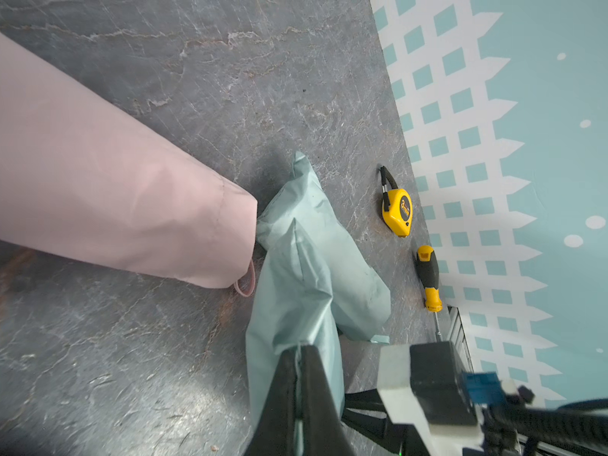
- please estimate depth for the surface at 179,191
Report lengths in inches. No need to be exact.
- 5in.
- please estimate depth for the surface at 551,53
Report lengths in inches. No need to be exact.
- 14in.
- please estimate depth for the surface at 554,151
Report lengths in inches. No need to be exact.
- 16in.
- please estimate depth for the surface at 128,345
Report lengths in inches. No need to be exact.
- 6in.
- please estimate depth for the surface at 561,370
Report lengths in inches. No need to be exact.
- 20in.
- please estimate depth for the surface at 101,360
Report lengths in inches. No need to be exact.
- 5in.
